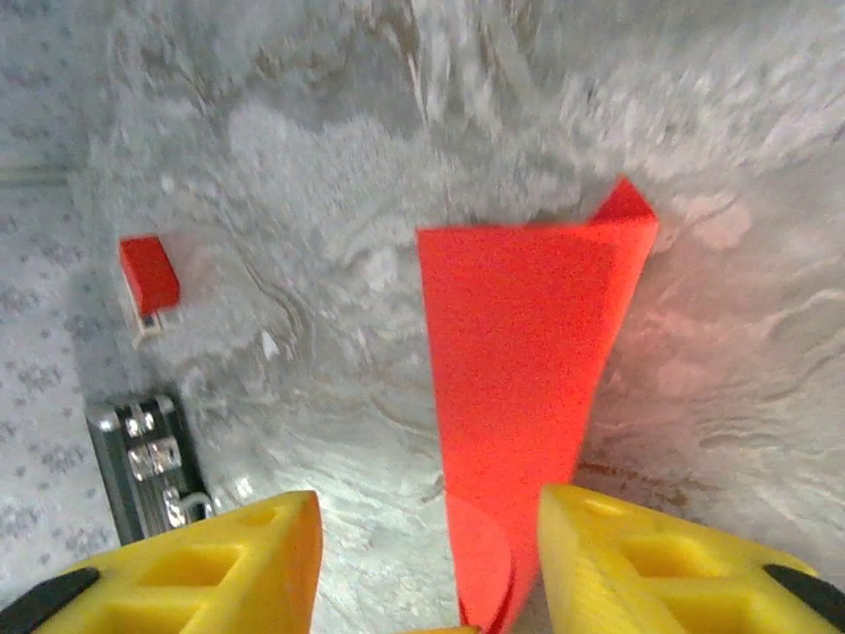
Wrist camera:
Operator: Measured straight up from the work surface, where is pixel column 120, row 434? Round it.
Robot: 6 centimeters
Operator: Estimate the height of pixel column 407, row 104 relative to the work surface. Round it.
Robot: 0 centimeters
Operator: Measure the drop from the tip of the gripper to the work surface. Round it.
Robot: 7 centimeters
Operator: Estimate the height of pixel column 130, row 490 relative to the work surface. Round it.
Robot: 6 centimeters
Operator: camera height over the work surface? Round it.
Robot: 12 centimeters
